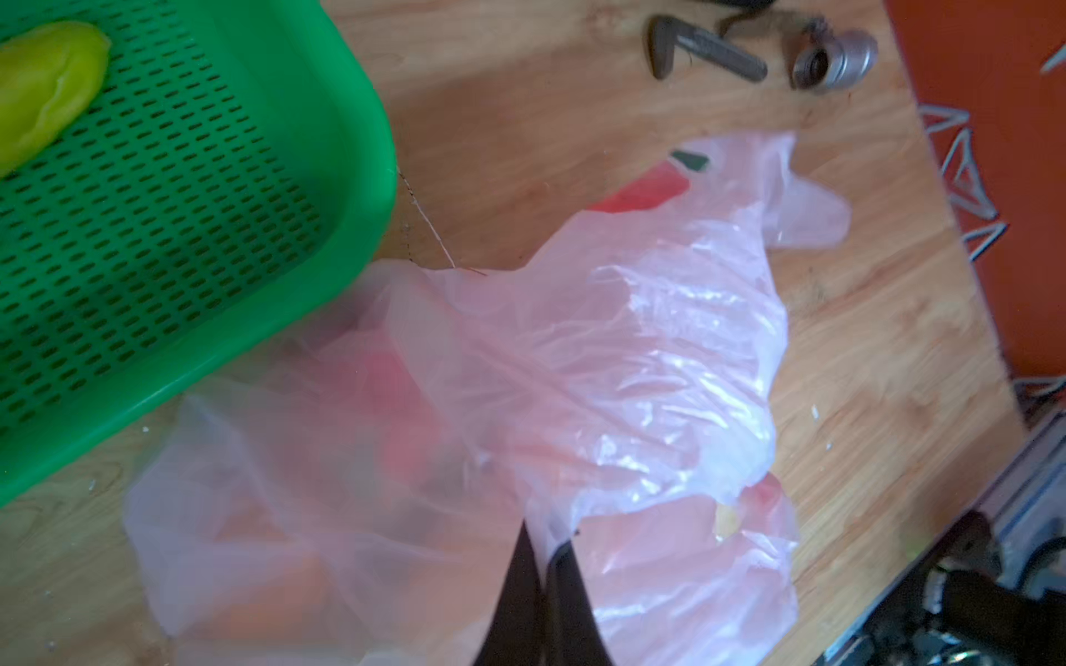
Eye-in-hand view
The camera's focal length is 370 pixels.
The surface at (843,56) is 4.1cm above the table.
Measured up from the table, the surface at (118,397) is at 9.6cm.
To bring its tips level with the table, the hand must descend 17.0cm.
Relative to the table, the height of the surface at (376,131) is 9.7cm.
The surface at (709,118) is 0.0cm above the table.
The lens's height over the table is 26.3cm.
